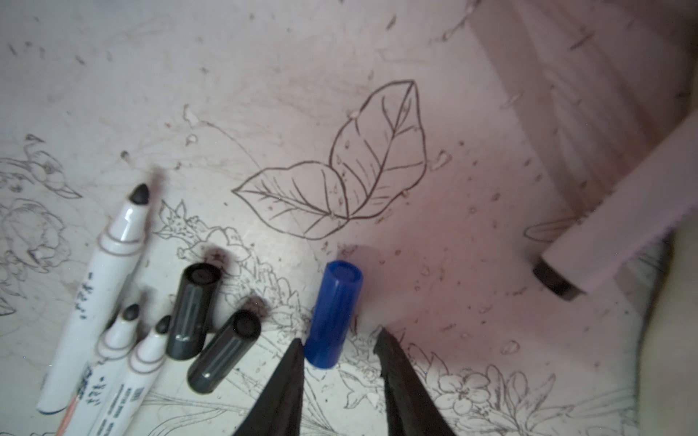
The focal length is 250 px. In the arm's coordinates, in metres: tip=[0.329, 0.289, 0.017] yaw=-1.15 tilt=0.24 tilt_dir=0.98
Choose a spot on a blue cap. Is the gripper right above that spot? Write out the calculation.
Blue cap: at (343, 279)
Where the gripper would land: (339, 352)
Error right in the picture ≈ 0.002 m
Error up in the picture ≈ 0.033 m
Picture right, in the arm's axes = (cos(yaw), sin(yaw)) = (cos(-1.15), sin(-1.15)) = (0.408, -0.913)
Picture up, in the arm's axes = (-sin(yaw), cos(yaw)) = (0.913, 0.408)
Move = error right × picture right + error up × picture up = 0.002 × (0.408, -0.913) + 0.033 × (0.913, 0.408) = (0.031, 0.012) m
Goal = tip + move = (0.329, 0.289) + (0.031, 0.012) = (0.360, 0.301) m
Length of the move = √(0.031² + 0.012²) = 0.033 m
Lined up (within 0.02 m)? 0.033 ≥ 0.02, so no
